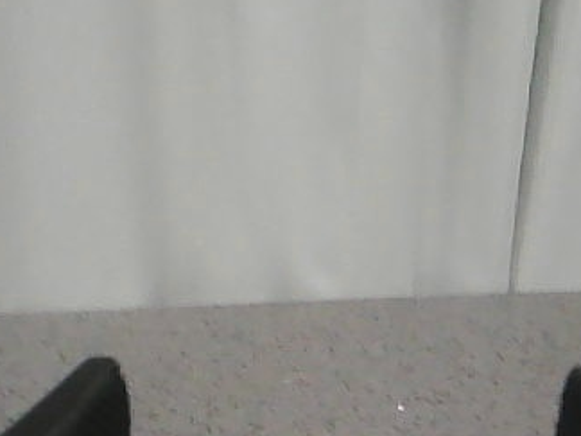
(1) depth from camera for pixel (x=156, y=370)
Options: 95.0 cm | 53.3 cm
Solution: 53.3 cm
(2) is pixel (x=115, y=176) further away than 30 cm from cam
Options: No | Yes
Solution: Yes
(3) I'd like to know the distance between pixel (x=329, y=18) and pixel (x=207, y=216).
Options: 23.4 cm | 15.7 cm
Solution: 15.7 cm
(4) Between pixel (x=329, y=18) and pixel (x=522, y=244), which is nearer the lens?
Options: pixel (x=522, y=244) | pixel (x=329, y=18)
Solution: pixel (x=329, y=18)
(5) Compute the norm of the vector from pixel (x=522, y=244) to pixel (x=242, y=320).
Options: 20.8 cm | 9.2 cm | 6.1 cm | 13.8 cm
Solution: 20.8 cm
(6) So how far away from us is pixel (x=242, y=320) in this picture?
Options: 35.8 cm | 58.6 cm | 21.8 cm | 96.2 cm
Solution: 58.6 cm
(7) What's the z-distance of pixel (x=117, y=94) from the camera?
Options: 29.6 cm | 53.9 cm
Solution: 53.9 cm
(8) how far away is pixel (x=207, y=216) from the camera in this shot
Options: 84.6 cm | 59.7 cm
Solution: 59.7 cm
